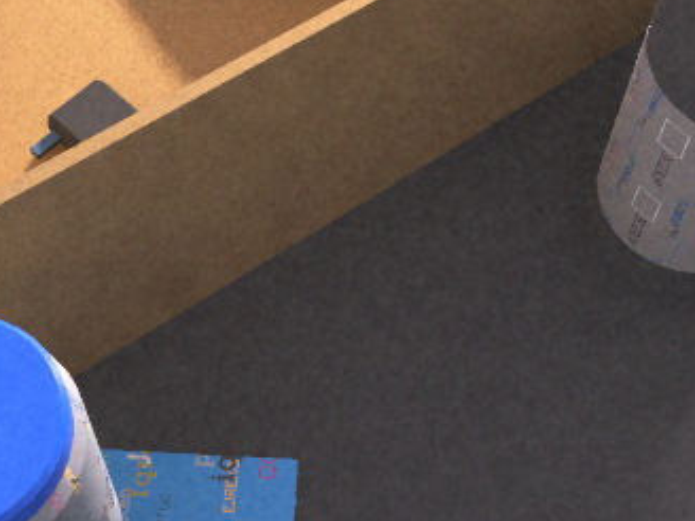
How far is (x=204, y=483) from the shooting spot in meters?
0.642

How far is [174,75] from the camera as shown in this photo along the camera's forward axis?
0.752 metres

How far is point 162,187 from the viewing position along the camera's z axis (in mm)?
585

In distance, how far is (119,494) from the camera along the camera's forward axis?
0.639 m

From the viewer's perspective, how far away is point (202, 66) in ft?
2.477

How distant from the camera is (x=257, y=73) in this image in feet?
1.836

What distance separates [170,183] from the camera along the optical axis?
1.923ft

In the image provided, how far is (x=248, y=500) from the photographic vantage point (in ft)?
2.096
